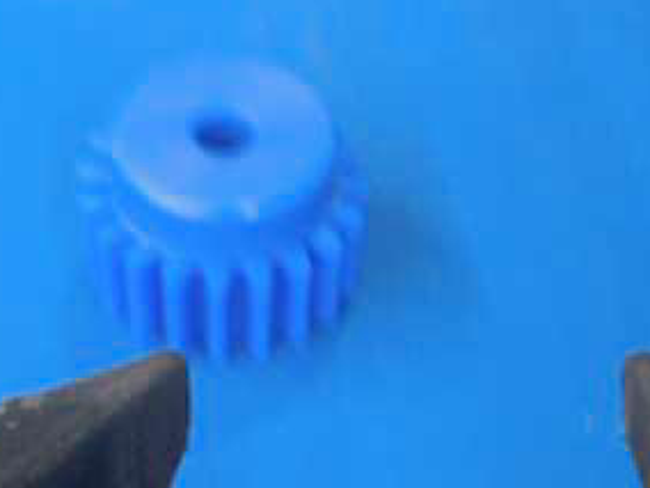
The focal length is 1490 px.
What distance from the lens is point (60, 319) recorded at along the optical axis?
13.29 inches

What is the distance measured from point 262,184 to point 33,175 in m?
0.08

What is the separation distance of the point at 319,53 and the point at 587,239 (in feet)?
0.29

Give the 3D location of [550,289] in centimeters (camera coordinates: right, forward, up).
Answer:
(5.3, 34.9, -1.1)

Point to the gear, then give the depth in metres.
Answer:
[218, 202], 0.306 metres

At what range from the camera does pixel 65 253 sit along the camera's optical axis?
1.147 feet

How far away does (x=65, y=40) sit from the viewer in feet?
1.30

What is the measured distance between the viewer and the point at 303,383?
13.04 inches

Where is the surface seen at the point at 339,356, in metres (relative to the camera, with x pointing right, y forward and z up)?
(0.003, 0.336, -0.025)

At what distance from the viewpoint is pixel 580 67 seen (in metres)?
0.39

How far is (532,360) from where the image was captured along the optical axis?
1.101ft

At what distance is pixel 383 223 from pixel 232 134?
52mm

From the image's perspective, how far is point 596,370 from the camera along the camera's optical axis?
0.34m

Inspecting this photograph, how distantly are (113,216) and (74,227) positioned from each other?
3.4 cm

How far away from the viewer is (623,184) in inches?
14.55
